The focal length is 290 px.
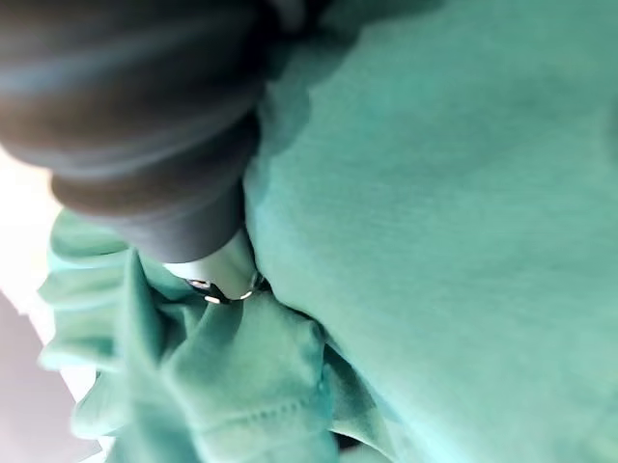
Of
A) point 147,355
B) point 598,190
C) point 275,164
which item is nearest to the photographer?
point 598,190

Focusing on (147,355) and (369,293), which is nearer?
(369,293)

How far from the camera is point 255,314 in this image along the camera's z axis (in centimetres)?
8.3

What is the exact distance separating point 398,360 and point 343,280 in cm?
2.3

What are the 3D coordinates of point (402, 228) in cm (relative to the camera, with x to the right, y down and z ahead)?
(2.0, -0.3, 5.7)

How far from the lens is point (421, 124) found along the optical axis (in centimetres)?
5.0

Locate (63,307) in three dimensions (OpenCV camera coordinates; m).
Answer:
(-0.105, 0.029, 0.128)

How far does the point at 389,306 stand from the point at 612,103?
0.156 feet

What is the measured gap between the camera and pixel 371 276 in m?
0.064

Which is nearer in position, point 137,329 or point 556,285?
point 556,285

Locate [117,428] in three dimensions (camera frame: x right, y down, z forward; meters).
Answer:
(-0.071, 0.072, 0.111)

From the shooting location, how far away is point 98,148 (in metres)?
0.048

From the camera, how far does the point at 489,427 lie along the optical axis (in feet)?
0.204

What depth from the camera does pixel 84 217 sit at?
6.3 cm

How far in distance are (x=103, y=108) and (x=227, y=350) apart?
2.50 inches

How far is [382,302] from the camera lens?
0.065 metres

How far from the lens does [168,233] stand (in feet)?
0.222

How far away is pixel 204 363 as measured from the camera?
0.261ft

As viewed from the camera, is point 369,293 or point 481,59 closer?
point 481,59

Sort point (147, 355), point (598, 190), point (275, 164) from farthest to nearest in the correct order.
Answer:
point (147, 355) → point (275, 164) → point (598, 190)

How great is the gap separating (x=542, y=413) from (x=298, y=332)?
5.3 centimetres

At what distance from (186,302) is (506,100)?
9.9 cm

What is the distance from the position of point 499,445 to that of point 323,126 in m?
0.076
